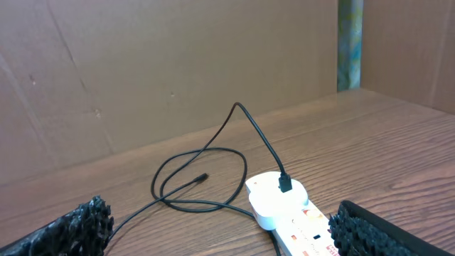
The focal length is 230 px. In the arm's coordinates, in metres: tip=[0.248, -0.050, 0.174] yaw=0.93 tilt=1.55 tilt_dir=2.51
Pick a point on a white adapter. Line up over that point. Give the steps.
White adapter: pixel (288, 215)
Spot straight below the gripper: below the image
Gap right in the image ≈ 0.044 m
Gap up in the image ≈ 0.127 m
Image right, in the arm's axes = (cos(yaw), sin(yaw)) = (cos(0.93), sin(0.93)) = (0.598, 0.802)
Image up, in the arm's axes = (-sin(yaw), cos(yaw)) = (-0.802, 0.598)
Move = gap right * image right + gap up * image up = 0.044 * (0.598, 0.802) + 0.127 * (-0.802, 0.598) = (-0.076, 0.111) m
Target = tip + move = (0.248, -0.050) + (-0.076, 0.111) = (0.172, 0.061) m
Length of the move = sqrt((-0.076)^2 + 0.111^2) = 0.135 m
Already lined up (within 0.02 m)? 0.135 >= 0.02, so no
